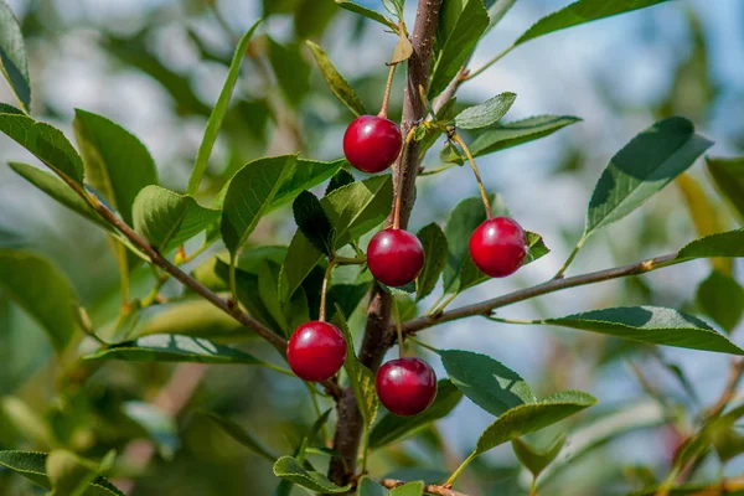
Measured across, the red cherry at (316, 351) comes to 0.7 inches.
End to end, the cherry stem at (401, 177) spans about 1.2 inches.
The actual length of the dark green leaf at (651, 326) is close to 2.4 inches.
In the real world, the longest dimension of the brown branch at (537, 293) is about 3.4 inches.
The length of the green leaf at (174, 351) is about 2.3 inches.
